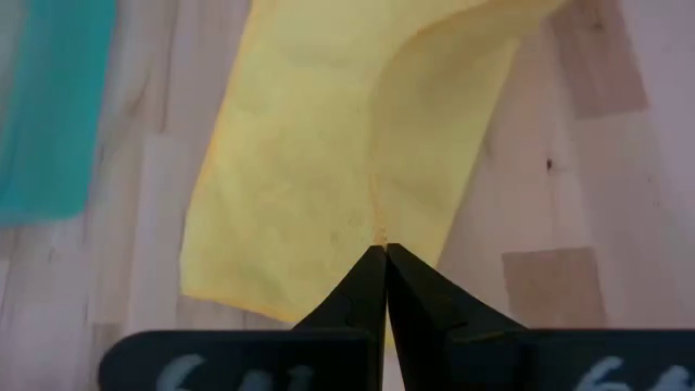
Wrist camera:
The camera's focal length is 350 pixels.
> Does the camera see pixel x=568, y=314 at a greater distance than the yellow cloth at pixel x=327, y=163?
No
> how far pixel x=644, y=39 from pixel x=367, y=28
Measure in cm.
Pixel x=644, y=39 and pixel x=367, y=28 sit about 16.9 centimeters from each other.
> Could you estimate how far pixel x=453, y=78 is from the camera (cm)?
The distance from the camera to pixel x=453, y=78 is 22.5 centimeters.
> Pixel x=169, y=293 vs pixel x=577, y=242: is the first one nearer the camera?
No
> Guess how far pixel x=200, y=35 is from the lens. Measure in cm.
The depth at pixel x=200, y=35 is 29.9 centimeters.
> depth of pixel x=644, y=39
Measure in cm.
The camera sees pixel x=644, y=39 at a depth of 20.2 centimeters.
